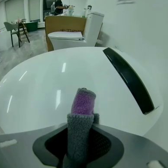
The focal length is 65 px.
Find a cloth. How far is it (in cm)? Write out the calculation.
Pixel: (84, 101)
Edge pixels: (73, 100), (94, 103)
Apparent size = sqrt((94 - 73)^2 + (103 - 100)^2) = 21 px
True size: about 3.0 cm
Distance from the camera = focal length * true size / apparent size = 65 * 3.0 / 21 = 9.3 cm
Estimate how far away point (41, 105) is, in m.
0.142
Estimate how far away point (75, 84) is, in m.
0.169
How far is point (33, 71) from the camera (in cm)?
19.9
